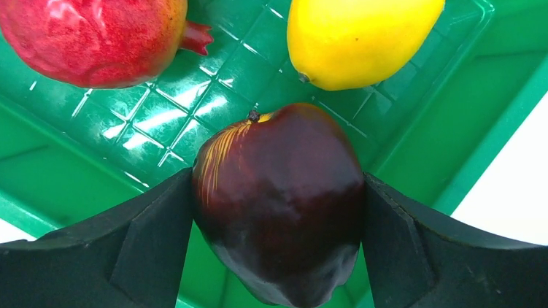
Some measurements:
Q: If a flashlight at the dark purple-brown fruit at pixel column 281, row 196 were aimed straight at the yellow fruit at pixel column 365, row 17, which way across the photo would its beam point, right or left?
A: right
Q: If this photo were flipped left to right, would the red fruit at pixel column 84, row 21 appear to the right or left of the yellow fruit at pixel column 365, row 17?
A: right
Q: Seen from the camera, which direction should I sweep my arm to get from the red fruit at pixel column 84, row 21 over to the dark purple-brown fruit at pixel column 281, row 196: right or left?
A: right
